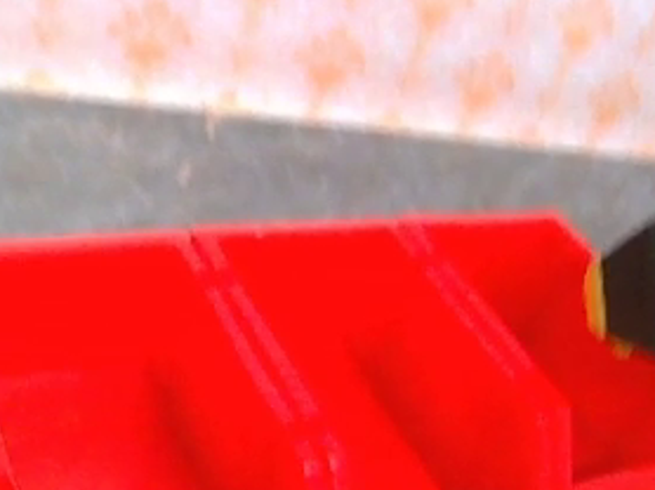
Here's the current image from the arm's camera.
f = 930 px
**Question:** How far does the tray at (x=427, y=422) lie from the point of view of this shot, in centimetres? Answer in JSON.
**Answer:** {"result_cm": 45.6}

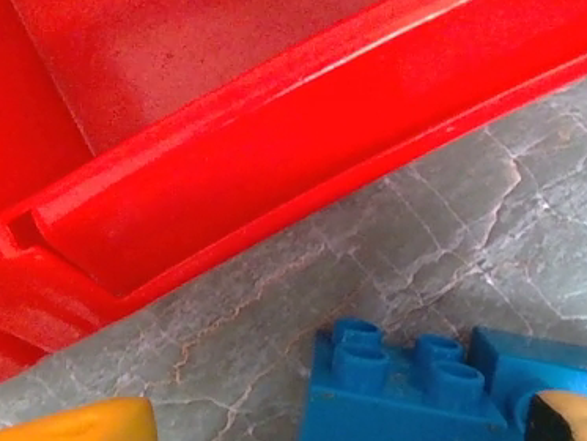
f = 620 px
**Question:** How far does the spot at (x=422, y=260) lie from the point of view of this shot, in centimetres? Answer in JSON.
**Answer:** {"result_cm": 12.5}

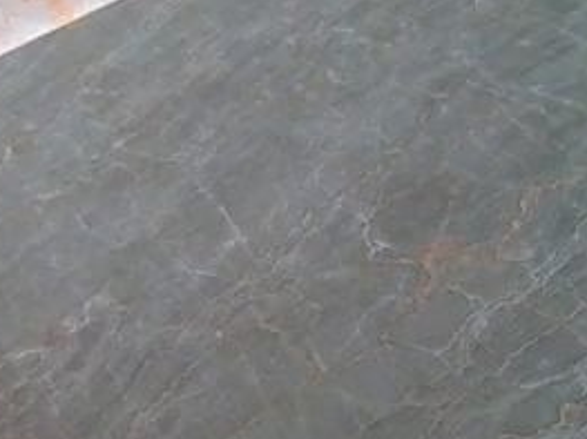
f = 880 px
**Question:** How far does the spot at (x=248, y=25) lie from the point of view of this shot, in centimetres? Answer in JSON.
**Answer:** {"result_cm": 47.4}

